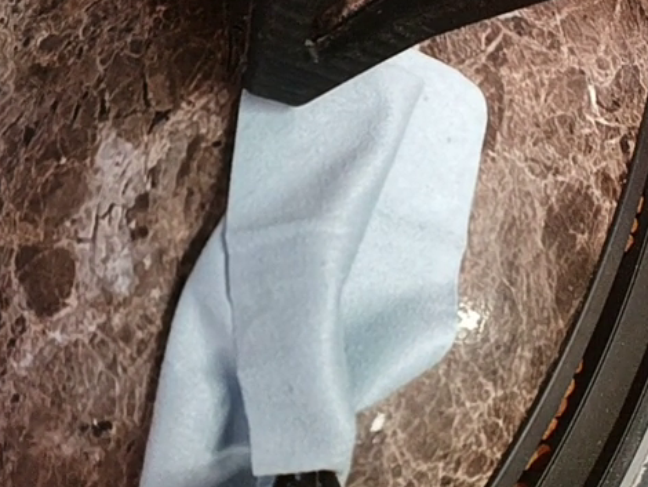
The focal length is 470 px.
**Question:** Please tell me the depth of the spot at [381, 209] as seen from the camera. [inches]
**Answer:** 4.5 in

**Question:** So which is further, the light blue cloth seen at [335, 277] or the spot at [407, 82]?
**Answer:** the spot at [407, 82]

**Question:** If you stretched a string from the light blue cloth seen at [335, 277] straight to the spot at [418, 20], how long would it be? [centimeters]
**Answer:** 5.3 cm

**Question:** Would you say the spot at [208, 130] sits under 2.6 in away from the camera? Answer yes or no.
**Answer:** no

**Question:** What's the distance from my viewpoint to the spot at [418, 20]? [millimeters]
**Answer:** 81 mm

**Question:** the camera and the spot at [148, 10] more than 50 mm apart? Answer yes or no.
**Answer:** yes

